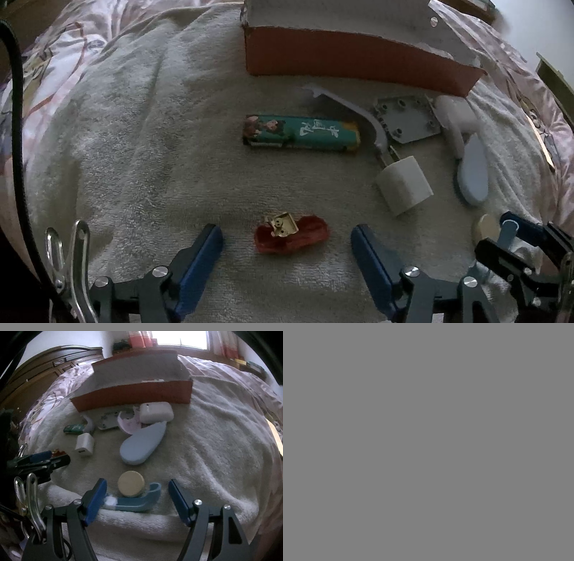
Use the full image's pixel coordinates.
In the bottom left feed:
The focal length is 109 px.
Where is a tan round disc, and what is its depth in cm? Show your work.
Position in the image: (131, 485)
Opposite edges: (117, 484), (145, 483)
Apparent span = √((145 - 117)² + (484 - 483)²) = 28 px
True span ≈ 3.2 cm
Distance from the camera = focal length · true span / apparent span = 109 · 3.2 / 28 = 12.5 cm
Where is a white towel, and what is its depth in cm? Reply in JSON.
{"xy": [212, 446], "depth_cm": 13.2}
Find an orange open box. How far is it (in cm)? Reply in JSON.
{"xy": [134, 394], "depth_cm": 18.8}
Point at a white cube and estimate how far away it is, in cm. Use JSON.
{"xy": [84, 443], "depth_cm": 15.0}
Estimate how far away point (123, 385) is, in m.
0.173
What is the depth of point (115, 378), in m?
0.303
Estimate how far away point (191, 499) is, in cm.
7.4
